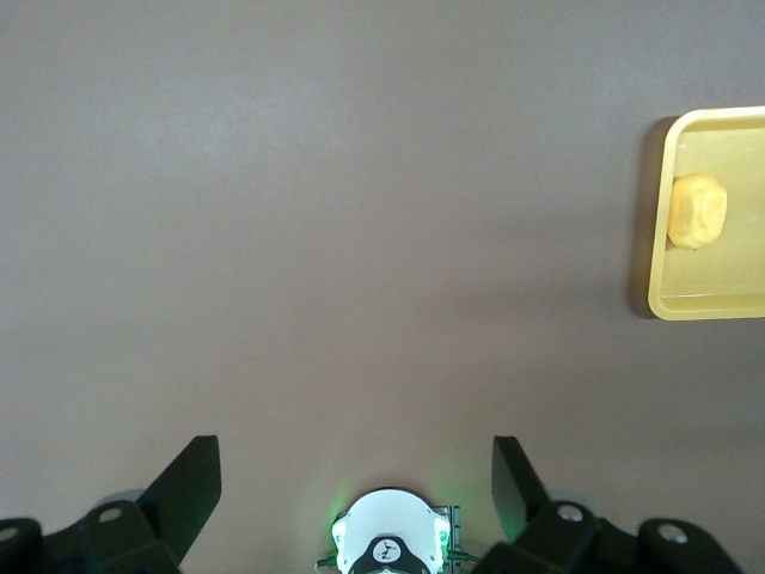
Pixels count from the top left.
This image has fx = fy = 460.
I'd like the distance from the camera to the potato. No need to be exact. Seen from the camera, the potato lies at a depth of 55 cm.
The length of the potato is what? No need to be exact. The maximum extent of the potato is roughly 9 cm.
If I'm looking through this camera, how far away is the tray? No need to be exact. Along the camera's viewing axis, the tray is 61 cm out.
